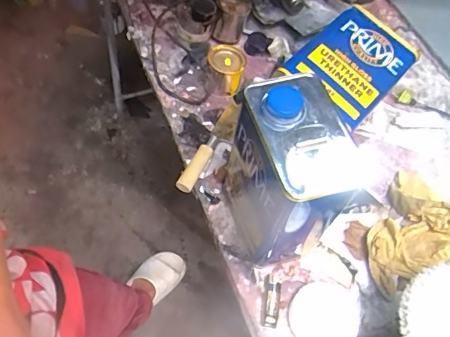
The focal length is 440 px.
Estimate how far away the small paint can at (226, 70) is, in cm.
86.6
